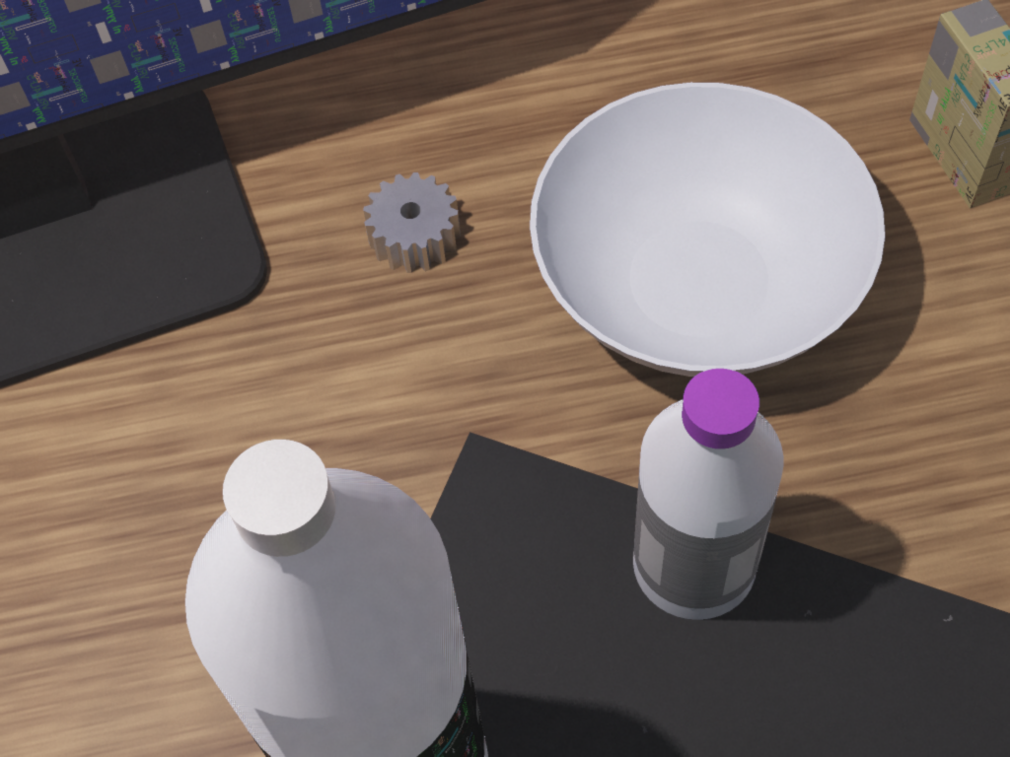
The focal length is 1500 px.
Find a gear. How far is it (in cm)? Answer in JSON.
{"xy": [412, 222], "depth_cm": 82.6}
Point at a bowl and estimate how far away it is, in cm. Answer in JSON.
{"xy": [706, 228], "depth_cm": 83.7}
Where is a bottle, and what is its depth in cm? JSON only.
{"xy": [331, 614], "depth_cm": 45.5}
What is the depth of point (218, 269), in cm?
83.2
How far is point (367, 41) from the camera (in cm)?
92.1
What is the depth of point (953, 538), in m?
0.744
